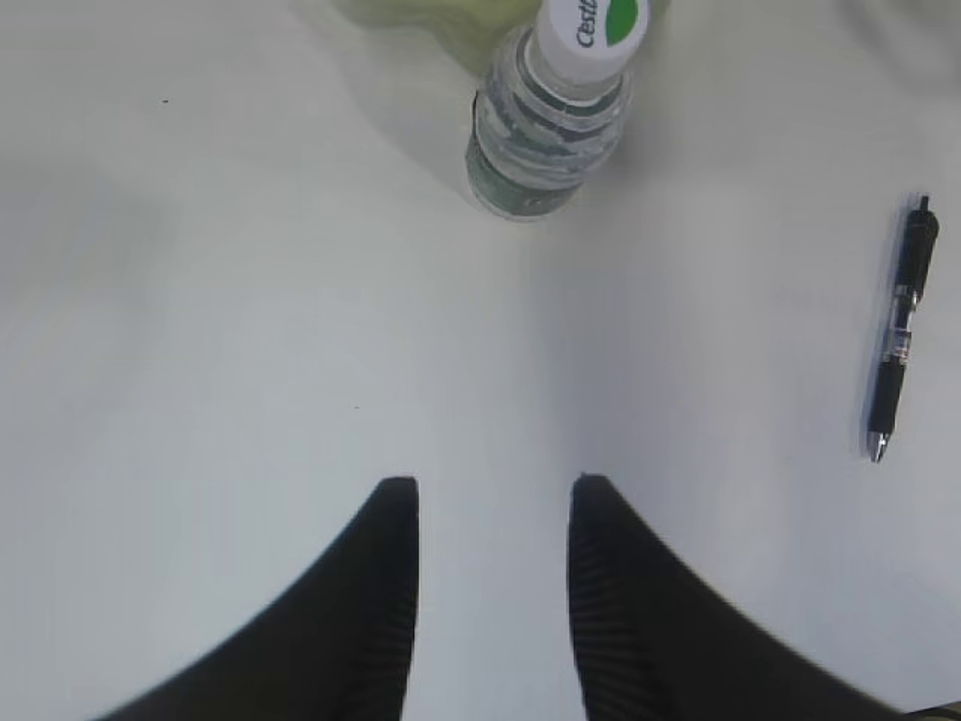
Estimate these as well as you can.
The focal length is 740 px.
How long is a straight line from the fingertips to the bottle at pixel x=551, y=104 in centimetres?
Answer: 18.0 centimetres.
The pen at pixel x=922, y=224: left or right of the hand?
Answer: Right.
How much farther forward along the tool axis is the pen than the fingertips in centimetres?
Answer: 30.3 centimetres.
